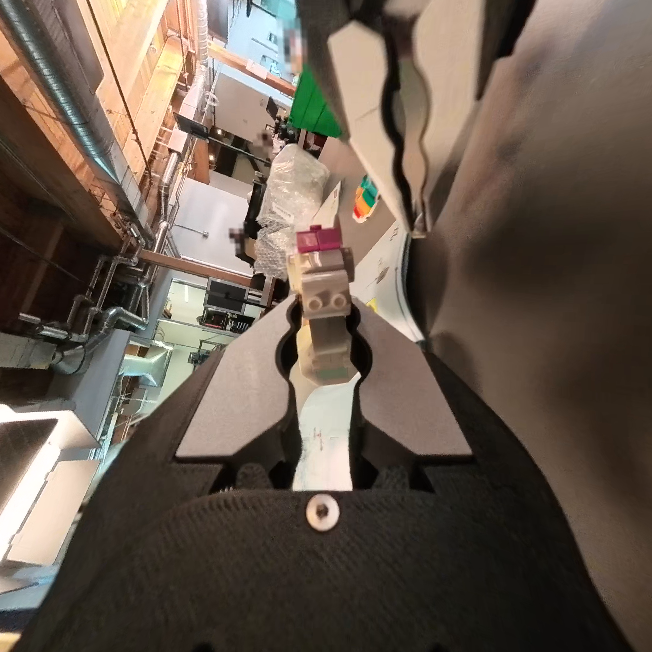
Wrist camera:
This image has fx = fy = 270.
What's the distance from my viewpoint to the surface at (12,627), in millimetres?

1298mm

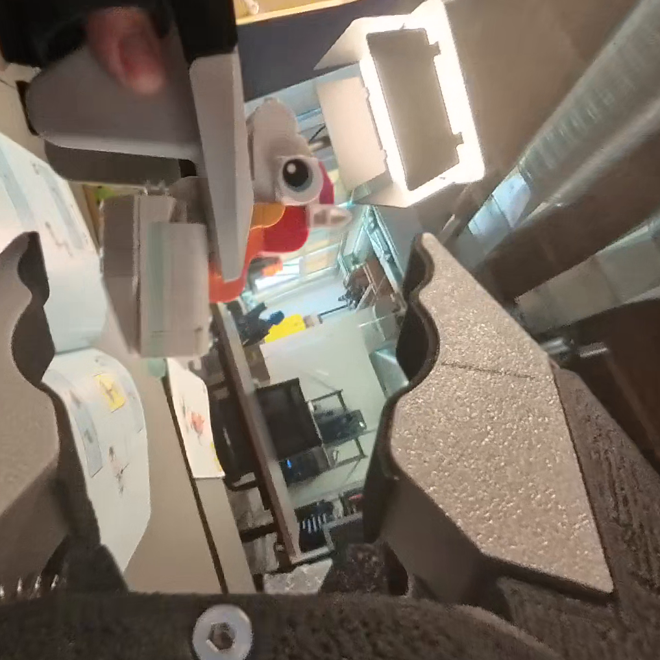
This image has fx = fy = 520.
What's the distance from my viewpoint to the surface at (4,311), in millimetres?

90mm

